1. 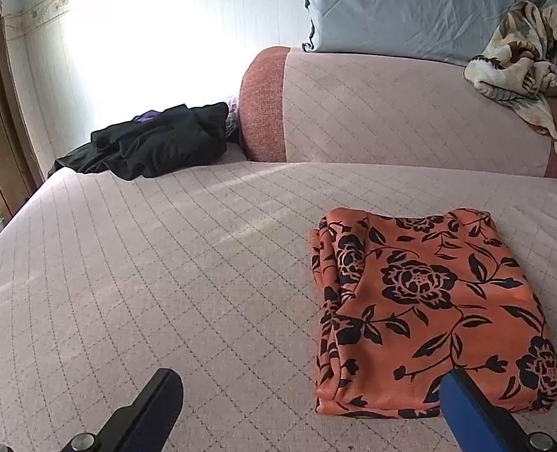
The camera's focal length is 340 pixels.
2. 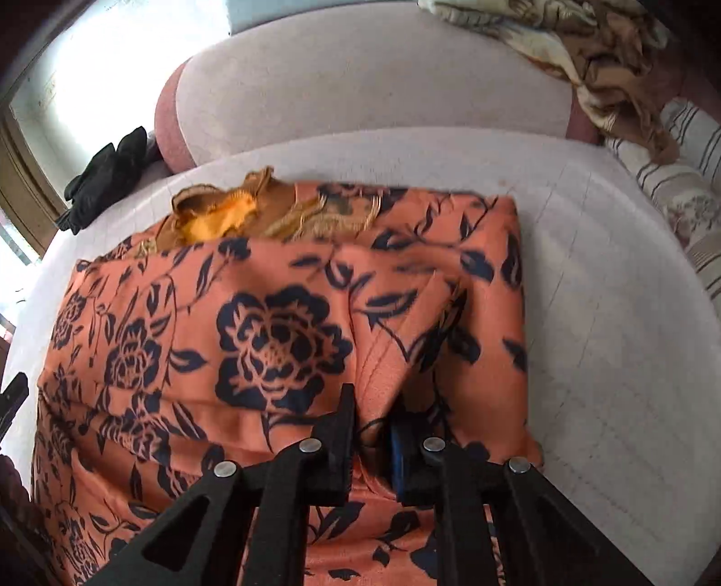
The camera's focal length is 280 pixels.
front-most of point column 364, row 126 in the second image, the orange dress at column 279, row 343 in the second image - the orange dress at column 279, row 343 in the second image
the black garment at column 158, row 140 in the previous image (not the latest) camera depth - 698 millimetres
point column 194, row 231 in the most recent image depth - 233 millimetres
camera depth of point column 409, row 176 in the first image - 649 millimetres
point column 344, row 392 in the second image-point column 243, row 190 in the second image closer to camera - point column 344, row 392 in the second image
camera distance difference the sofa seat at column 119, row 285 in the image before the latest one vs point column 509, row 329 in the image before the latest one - 163 millimetres
